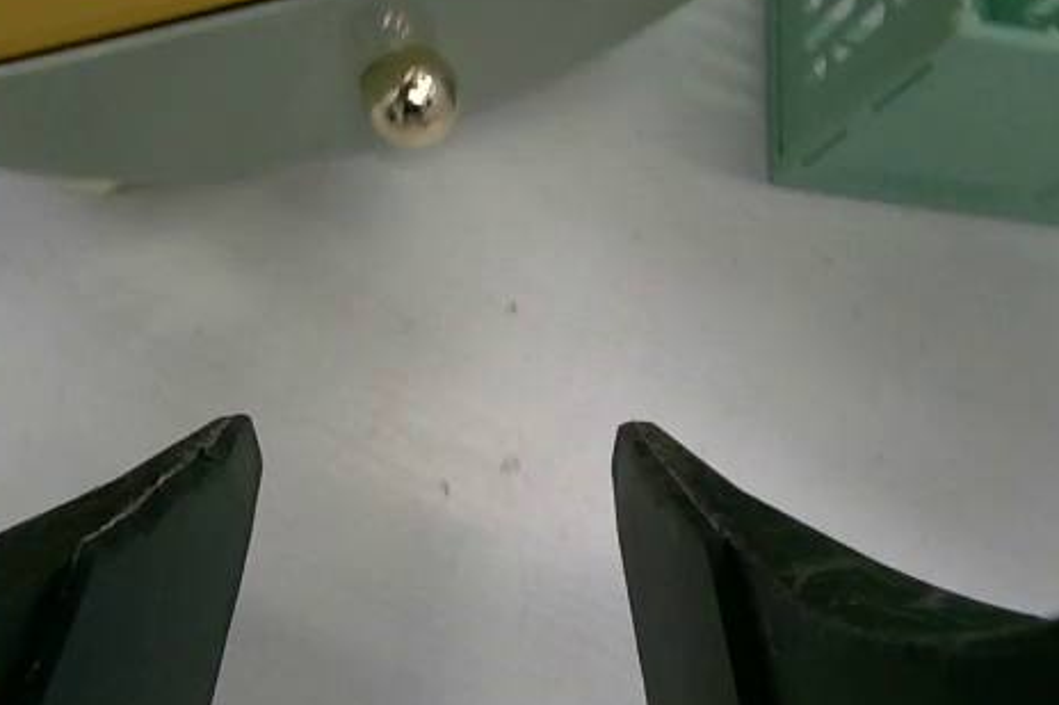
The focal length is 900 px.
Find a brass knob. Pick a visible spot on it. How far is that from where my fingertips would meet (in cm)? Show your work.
Where the fingertips would meet: at (432, 440), depth ~ 14.9 cm
Brass knob: at (407, 90), depth ~ 18.3 cm
Ahead = object depth - fingertip depth = 18.3 - 14.9 = 3.4 cm
Right of the fingertips ~ -0.6 cm
Down from the fingertips ~ -6.8 cm
Straight-line distance = sqrt(ahead**2 + right**2 + down**2) = sqrt(3.4**2 + (-0.6)**2 + (-6.8)**2) = 7.6 cm
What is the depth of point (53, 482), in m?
0.230
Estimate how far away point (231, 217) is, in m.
0.254
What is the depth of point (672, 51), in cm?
29.1
